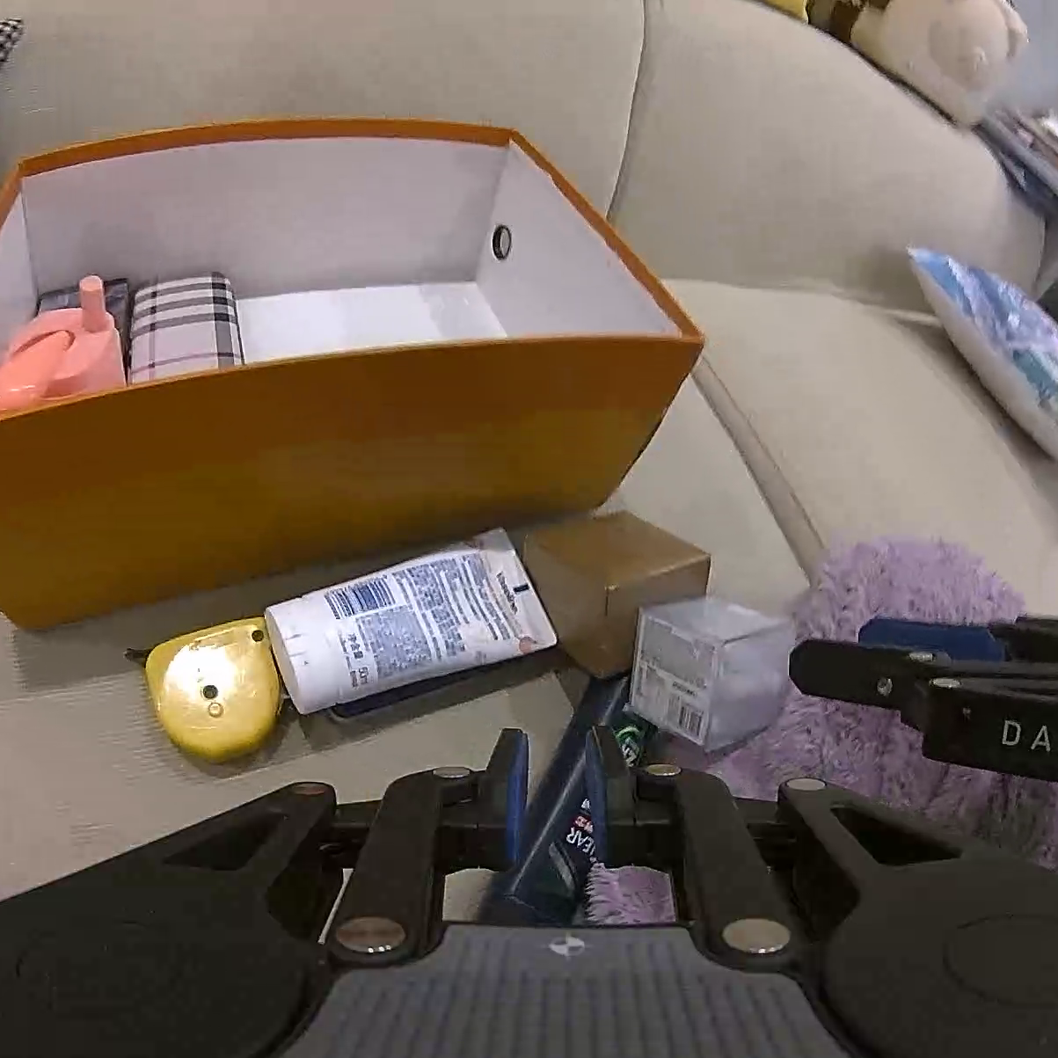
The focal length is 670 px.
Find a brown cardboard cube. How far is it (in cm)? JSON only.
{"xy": [621, 586], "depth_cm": 25.0}
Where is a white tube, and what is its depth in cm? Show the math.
Position in the image: (410, 625)
Endpoints: (391, 566), (426, 680)
Apparent size = √((426 - 391)² + (680 - 566)²) = 119 px
True size ≈ 4.5 cm
Distance = focal length · true size / apparent size = 670 · 4.5 / 119 = 25.3 cm
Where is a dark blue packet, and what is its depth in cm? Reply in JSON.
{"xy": [564, 832], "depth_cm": 22.7}
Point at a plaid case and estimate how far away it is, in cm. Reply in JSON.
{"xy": [183, 328], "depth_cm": 27.9}
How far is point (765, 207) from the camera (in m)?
0.545
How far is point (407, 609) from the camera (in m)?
0.244
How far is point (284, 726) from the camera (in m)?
0.233
